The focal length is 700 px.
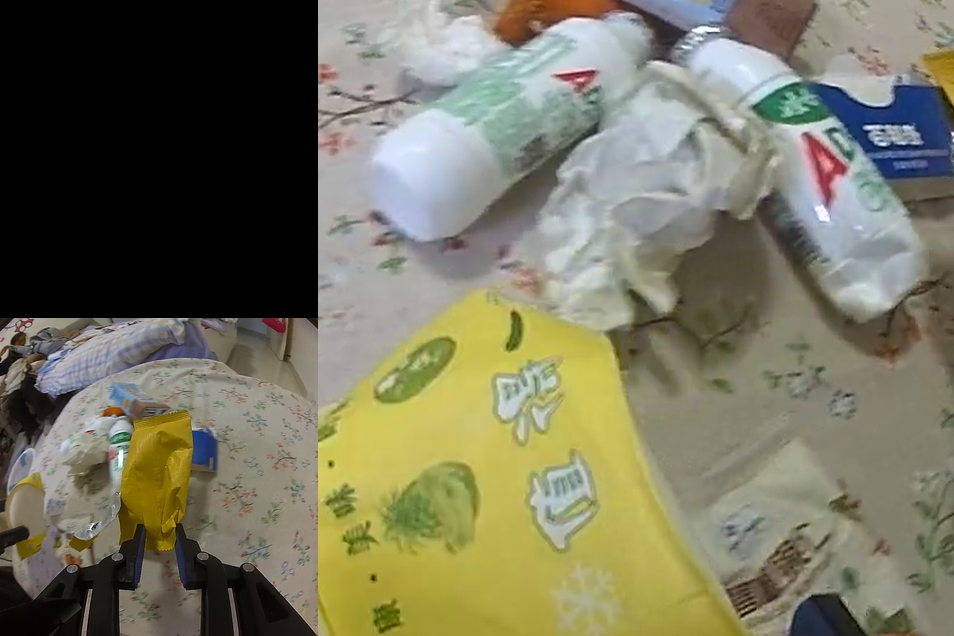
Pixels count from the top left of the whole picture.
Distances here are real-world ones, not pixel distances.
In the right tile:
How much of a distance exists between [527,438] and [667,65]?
123 mm

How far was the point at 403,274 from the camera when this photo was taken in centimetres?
20.3

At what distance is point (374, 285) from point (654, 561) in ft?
0.45

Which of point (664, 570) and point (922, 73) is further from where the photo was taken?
point (922, 73)

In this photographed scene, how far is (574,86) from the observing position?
214mm

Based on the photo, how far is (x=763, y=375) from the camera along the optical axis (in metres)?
0.22

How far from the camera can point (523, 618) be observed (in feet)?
0.32

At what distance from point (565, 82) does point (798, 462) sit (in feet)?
0.45

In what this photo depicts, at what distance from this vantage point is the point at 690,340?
0.22 meters

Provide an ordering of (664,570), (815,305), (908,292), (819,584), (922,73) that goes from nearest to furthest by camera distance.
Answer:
(664,570), (819,584), (908,292), (815,305), (922,73)

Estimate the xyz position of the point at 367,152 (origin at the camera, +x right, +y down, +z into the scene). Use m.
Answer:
(-0.088, -0.058, 0.221)

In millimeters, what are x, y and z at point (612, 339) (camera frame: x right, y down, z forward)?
(-7, 6, 209)

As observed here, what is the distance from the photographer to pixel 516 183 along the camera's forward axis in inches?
8.32

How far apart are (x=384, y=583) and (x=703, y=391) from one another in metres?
0.13

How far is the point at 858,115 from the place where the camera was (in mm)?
261

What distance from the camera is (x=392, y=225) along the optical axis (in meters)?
0.21

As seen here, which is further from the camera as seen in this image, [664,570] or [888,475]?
[888,475]

